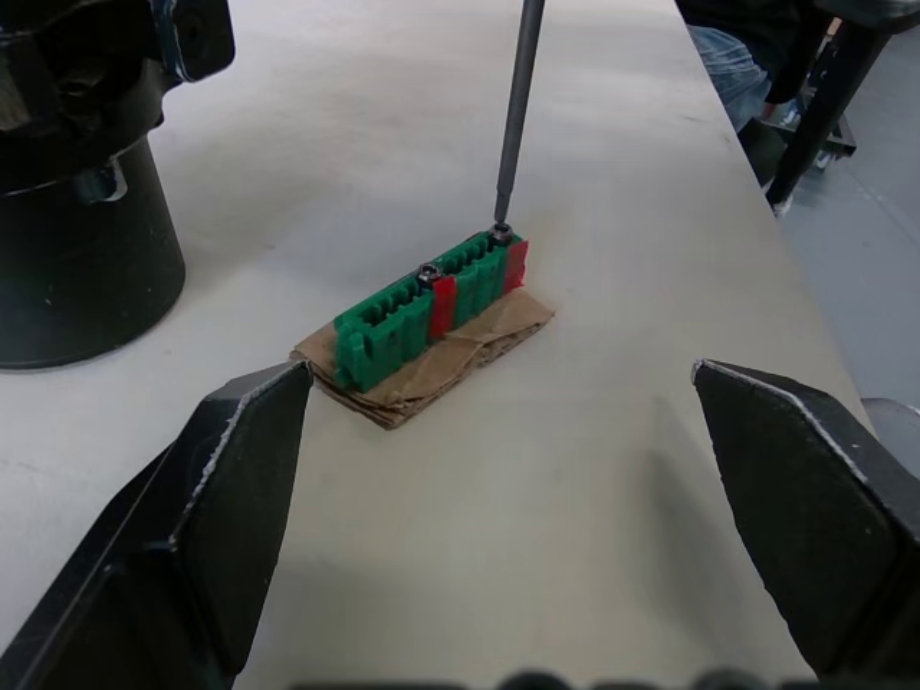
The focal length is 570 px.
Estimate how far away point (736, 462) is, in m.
0.087
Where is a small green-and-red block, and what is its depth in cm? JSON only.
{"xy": [384, 331], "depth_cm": 10.1}
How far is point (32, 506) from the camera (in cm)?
8.9
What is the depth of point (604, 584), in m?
0.087
